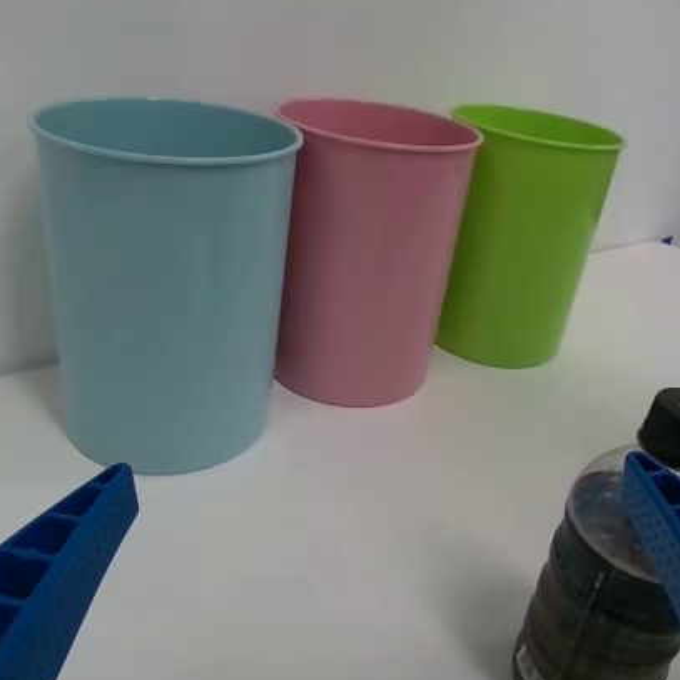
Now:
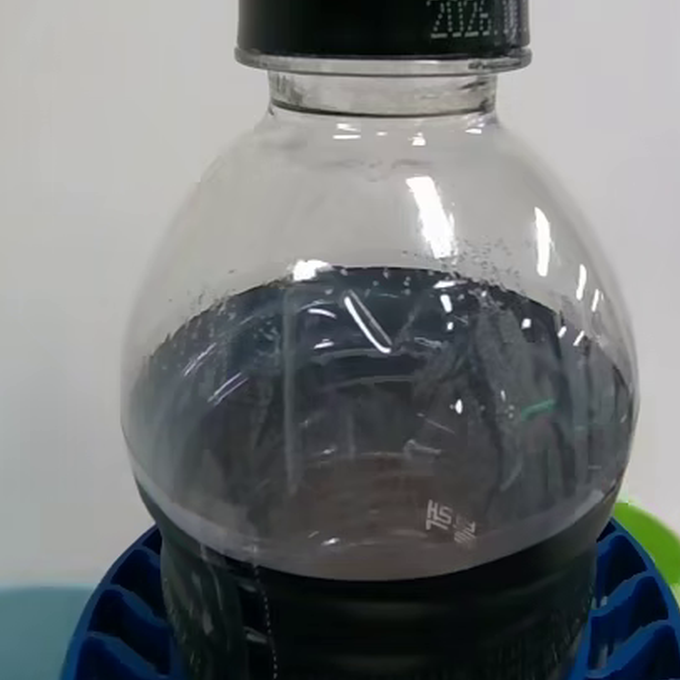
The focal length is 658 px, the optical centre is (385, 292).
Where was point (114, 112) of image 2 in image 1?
out of view
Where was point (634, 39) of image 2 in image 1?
out of view
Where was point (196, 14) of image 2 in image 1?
out of view
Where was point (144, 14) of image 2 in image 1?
out of view
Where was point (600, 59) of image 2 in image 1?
out of view
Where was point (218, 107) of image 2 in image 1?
out of view
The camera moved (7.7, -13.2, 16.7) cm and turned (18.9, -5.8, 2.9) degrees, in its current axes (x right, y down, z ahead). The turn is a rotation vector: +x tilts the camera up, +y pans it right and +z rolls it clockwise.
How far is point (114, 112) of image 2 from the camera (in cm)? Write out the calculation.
Same point in image 1: out of view, so can't triangulate
Depth by eye ≈ 36.0 cm
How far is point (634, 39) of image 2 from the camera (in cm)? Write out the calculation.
Same point in image 1: out of view, so can't triangulate
Depth by eye ≈ 50.8 cm
